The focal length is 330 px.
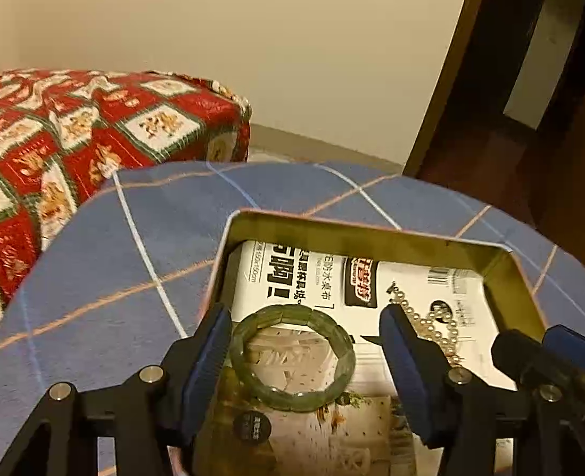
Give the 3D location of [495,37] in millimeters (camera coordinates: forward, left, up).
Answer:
(1968, -1689, 1663)

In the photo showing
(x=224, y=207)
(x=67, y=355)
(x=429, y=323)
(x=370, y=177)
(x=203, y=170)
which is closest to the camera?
(x=67, y=355)

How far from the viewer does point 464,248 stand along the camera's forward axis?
0.674 ft

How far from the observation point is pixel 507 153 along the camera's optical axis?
6.913ft

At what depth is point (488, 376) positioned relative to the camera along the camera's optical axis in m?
0.174

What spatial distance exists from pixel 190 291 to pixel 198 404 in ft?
0.400

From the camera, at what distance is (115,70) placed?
128.9 cm

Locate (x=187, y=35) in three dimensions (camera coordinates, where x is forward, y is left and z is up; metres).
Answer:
(1.135, 0.449, 0.842)

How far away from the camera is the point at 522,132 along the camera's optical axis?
246.7cm

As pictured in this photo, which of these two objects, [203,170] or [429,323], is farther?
[203,170]

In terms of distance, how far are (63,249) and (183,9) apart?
131.6 centimetres

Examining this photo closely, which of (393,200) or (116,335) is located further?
(393,200)

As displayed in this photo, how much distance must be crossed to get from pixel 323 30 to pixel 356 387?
4.025 ft

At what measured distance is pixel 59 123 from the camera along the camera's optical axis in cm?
28.9

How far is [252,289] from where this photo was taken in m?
0.201

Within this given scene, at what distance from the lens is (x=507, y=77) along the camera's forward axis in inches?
85.28

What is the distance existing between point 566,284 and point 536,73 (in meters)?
3.042
